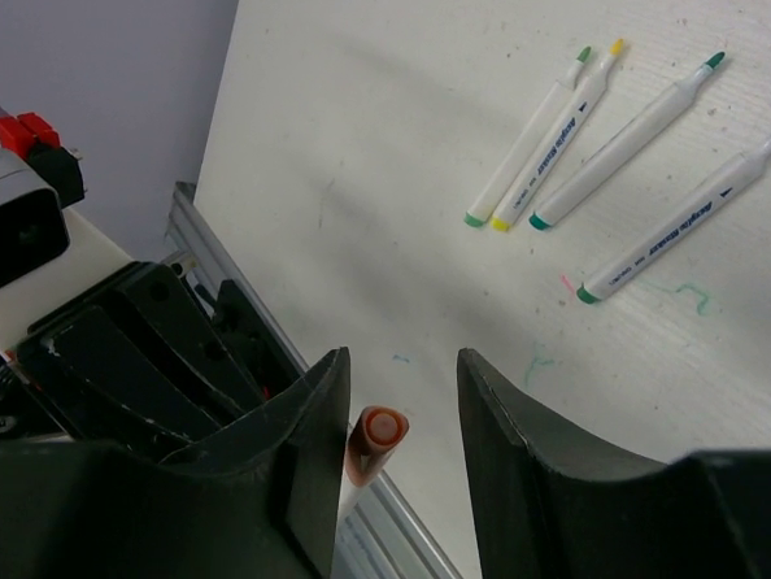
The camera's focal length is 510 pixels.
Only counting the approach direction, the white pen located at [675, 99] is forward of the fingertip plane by 11.9 cm.
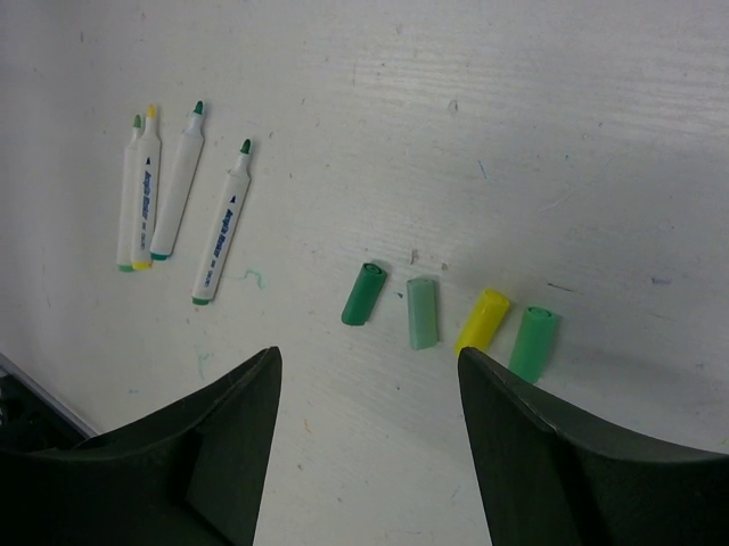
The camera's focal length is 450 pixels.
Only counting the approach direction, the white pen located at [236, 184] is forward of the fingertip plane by 11.4 cm.
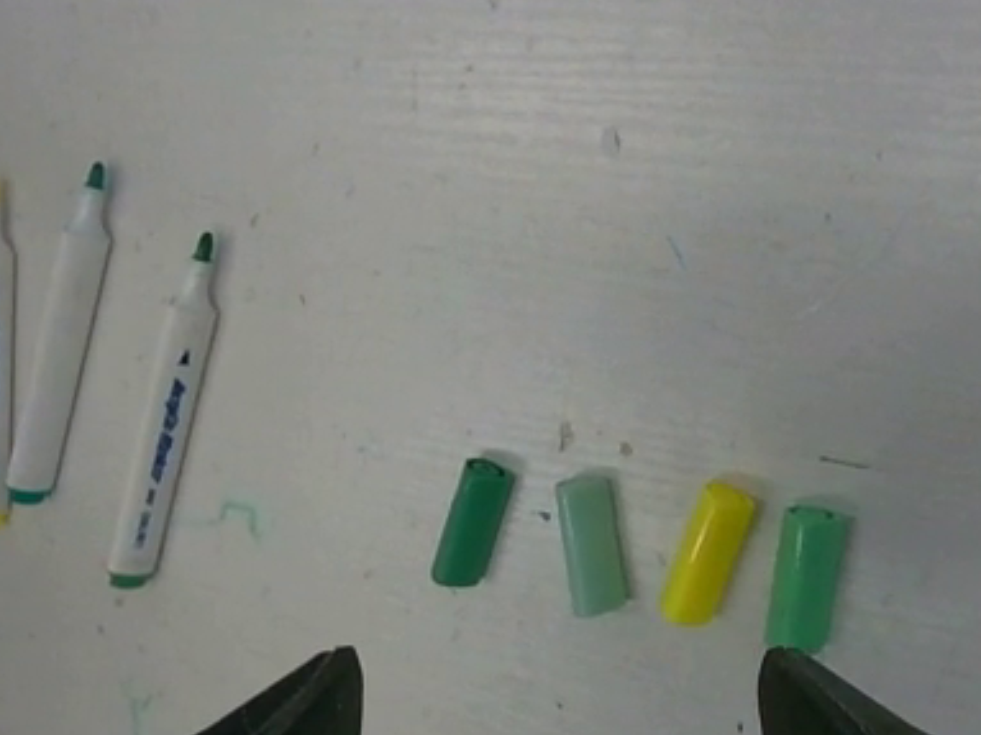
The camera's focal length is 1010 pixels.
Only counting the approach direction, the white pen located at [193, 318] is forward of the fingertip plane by 12.4 cm.
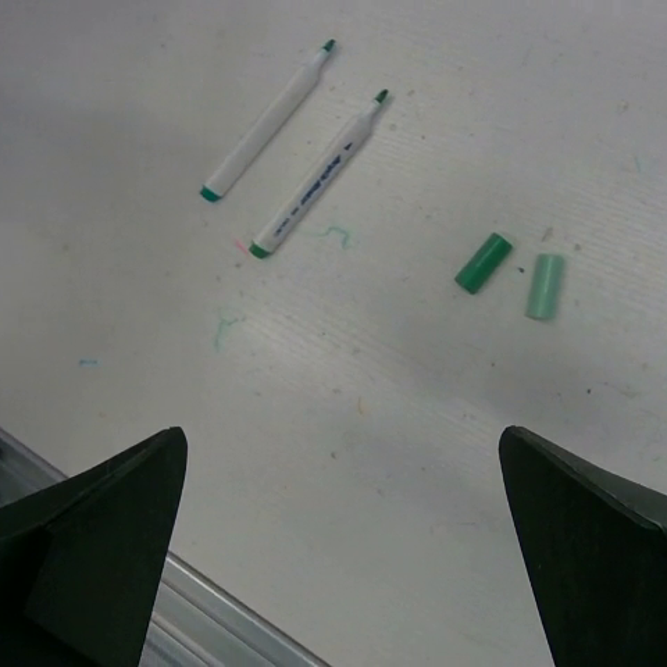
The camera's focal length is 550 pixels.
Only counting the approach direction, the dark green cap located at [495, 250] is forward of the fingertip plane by 12.1 cm.
